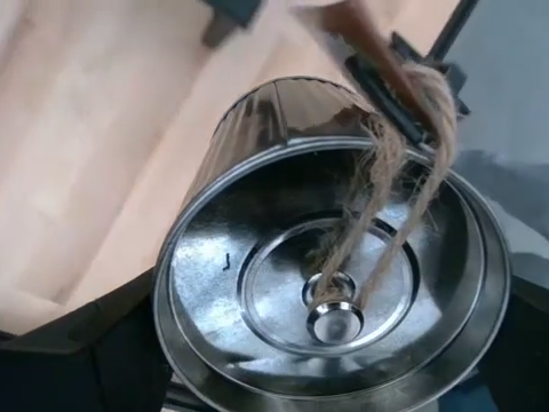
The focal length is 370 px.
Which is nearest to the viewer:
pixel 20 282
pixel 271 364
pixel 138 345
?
pixel 138 345

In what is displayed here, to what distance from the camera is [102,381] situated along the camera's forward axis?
6.2cm

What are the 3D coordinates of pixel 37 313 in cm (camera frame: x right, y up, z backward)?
(-22.6, -10.2, -35.9)

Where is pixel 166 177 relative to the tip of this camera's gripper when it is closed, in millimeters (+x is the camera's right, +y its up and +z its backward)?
(-119, 47, -255)

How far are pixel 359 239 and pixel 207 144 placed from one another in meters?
0.30

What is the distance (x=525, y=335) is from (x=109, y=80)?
350 millimetres

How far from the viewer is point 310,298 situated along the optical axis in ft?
0.28

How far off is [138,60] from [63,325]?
317 millimetres

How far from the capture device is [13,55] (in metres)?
0.31

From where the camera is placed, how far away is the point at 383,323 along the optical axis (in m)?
0.09

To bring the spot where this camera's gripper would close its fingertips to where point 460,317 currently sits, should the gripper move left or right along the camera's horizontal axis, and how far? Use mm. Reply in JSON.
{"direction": "right", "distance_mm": 33}

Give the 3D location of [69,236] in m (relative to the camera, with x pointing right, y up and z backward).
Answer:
(-0.191, -0.028, -0.351)

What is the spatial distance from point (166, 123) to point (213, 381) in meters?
0.30

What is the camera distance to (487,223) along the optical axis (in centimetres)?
7.8

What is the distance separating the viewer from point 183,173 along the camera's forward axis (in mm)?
367

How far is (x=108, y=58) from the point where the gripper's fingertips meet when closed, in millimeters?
305

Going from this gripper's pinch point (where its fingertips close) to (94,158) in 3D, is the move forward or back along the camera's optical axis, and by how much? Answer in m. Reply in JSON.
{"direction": "forward", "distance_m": 0.233}

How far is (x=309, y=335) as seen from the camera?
0.09 m

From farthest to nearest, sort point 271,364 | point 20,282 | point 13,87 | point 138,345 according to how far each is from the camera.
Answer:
1. point 20,282
2. point 13,87
3. point 271,364
4. point 138,345

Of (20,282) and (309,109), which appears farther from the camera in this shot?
(20,282)

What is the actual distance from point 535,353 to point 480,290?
1.9 cm

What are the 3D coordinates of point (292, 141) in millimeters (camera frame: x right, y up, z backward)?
(3, 12, -70)

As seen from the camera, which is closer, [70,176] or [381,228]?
[381,228]

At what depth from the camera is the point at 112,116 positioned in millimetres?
337

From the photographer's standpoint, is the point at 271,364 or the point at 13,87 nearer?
the point at 271,364

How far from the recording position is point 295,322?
0.300ft

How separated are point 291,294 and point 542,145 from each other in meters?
1.74
